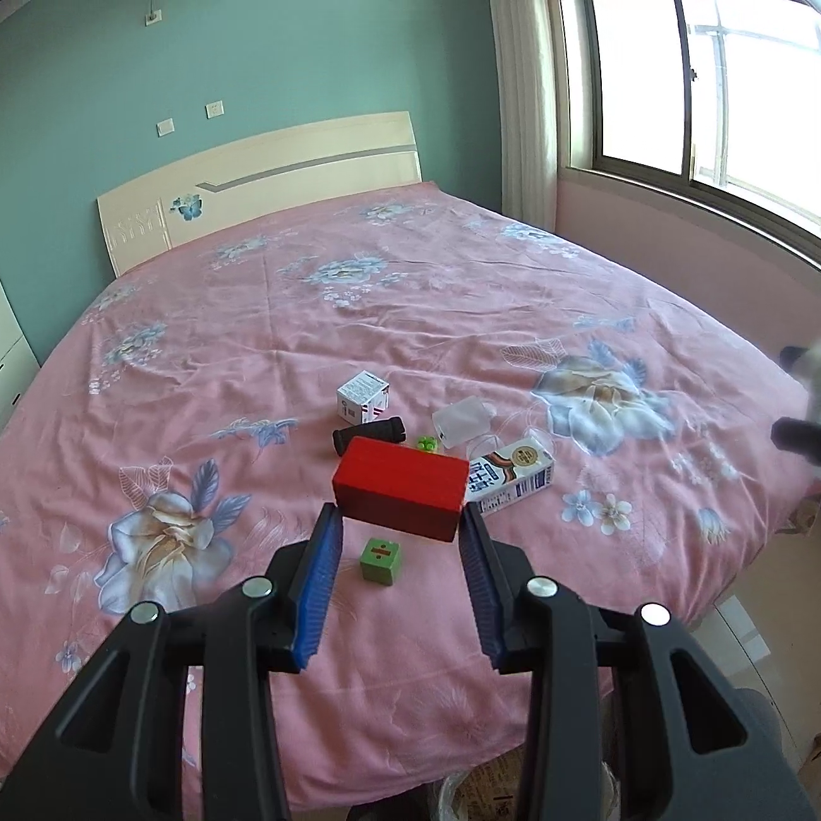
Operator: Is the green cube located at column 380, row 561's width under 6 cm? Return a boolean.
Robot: True
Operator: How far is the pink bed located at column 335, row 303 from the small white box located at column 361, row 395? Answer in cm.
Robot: It's about 39.7 cm.
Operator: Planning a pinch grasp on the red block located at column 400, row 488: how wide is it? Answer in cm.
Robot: Roughly 2.6 cm.
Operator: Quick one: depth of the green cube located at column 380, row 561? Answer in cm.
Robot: 32.2 cm, roughly.
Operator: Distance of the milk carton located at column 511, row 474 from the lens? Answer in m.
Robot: Looks like 0.375 m.
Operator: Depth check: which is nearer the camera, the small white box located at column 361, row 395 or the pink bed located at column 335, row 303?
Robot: The small white box is closer.
